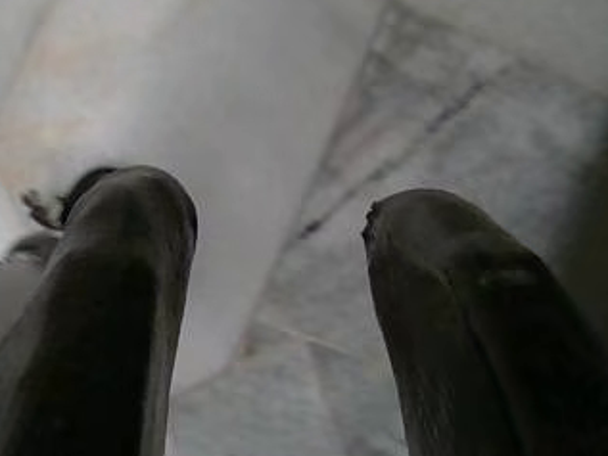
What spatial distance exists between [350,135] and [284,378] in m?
0.22

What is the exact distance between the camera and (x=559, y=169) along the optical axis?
0.69m

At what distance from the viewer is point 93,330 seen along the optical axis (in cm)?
6.3

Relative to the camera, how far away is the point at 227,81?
2.047 feet

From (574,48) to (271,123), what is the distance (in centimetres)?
27.3

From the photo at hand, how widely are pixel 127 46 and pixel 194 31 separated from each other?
0.06 m

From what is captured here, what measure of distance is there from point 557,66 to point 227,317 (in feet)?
1.18

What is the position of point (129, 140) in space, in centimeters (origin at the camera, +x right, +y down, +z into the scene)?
(-14.6, -7.2, 61.7)

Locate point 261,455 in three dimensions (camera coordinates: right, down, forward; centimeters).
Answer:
(-4.0, 19.9, 69.0)

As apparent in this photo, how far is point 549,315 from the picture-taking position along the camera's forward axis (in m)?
0.07

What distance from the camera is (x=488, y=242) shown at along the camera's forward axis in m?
0.08

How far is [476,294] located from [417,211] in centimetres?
2.4

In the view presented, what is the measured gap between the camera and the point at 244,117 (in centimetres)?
63.2

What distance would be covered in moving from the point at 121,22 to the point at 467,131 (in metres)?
0.31

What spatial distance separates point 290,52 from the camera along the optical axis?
62.9 centimetres

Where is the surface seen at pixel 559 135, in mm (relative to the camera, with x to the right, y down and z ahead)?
(220, -82, 686)

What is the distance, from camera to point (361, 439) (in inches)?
27.57

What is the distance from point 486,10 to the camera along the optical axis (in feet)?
2.15
